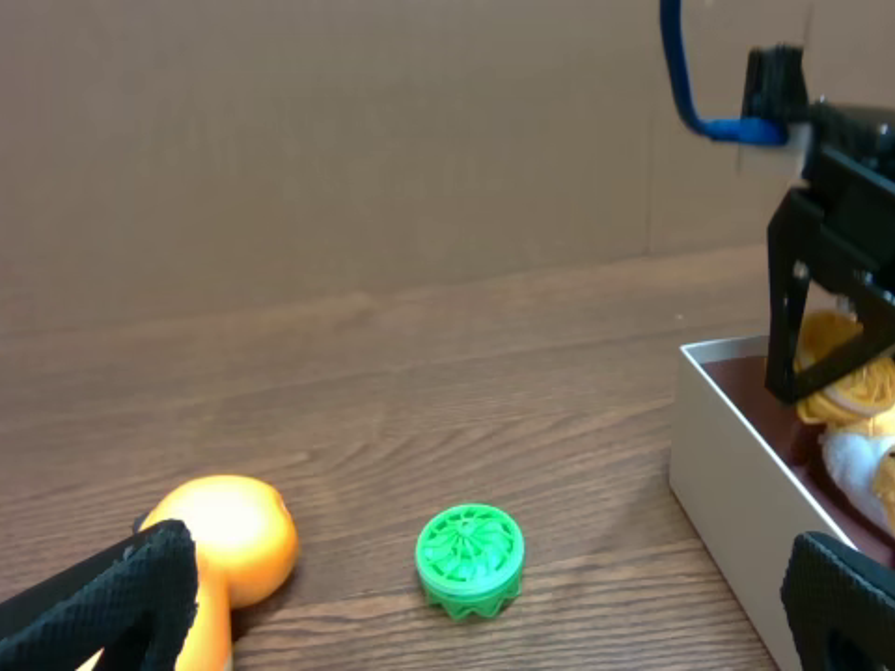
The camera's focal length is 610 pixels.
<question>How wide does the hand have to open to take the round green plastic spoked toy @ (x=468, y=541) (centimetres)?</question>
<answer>4.9 cm</answer>
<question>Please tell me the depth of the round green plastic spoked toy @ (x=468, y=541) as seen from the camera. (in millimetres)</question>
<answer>287 mm</answer>
